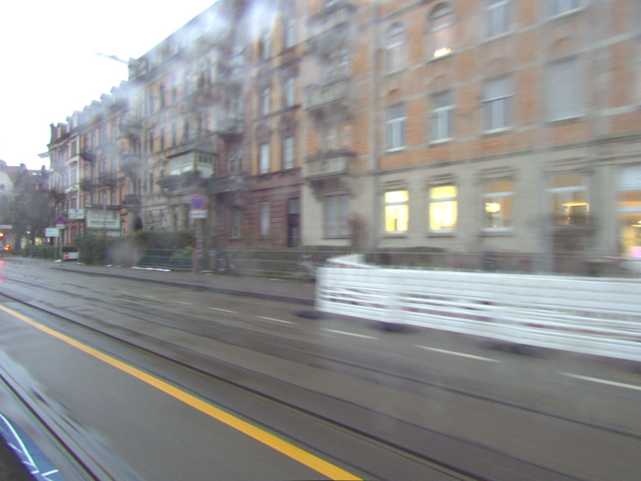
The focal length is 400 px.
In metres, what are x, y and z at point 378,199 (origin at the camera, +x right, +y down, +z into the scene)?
(2.94, -1.99, 20.08)

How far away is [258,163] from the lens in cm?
2681

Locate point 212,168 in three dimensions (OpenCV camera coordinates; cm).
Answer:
(-794, -516, 2981)

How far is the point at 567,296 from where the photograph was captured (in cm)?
543

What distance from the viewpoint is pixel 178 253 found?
24947 millimetres

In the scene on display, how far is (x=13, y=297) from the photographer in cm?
1194

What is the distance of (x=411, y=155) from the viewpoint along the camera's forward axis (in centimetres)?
1879

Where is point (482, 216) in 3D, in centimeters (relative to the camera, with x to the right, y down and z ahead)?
(679, -98, 1648)

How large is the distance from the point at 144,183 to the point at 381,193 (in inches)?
1071

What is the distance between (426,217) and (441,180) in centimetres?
174

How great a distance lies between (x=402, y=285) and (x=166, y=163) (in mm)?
33114

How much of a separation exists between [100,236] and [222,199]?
31.2 ft

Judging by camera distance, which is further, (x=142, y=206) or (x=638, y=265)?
(x=142, y=206)

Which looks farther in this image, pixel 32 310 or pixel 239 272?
pixel 239 272

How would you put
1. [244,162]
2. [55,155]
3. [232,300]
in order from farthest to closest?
[55,155], [244,162], [232,300]

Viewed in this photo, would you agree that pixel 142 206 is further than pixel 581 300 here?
Yes

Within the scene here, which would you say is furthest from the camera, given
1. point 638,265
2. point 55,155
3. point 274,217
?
point 55,155

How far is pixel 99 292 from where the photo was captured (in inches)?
519

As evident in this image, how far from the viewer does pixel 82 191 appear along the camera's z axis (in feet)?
168

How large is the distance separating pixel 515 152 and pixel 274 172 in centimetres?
1469

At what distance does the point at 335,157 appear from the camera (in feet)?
67.7

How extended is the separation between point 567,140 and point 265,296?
12036 millimetres

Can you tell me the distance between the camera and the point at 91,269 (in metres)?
23.9
